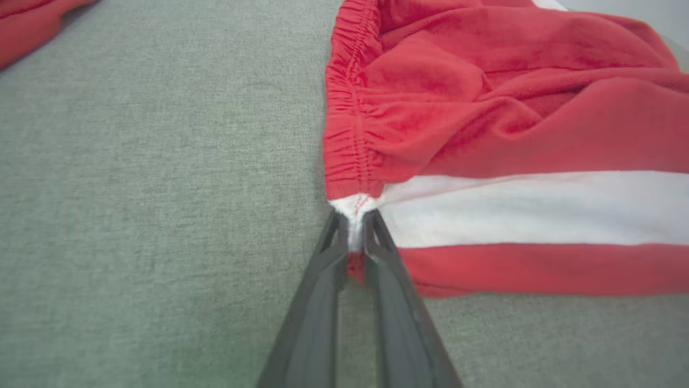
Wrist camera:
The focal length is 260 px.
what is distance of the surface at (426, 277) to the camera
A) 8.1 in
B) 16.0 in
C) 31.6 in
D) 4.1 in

D

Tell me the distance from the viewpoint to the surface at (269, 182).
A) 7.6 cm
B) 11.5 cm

B

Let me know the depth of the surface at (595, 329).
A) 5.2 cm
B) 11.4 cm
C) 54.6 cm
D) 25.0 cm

B

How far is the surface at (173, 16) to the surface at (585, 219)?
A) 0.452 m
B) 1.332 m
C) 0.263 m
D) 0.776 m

C

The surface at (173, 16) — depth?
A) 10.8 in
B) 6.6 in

B

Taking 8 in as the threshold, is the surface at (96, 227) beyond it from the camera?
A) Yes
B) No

B

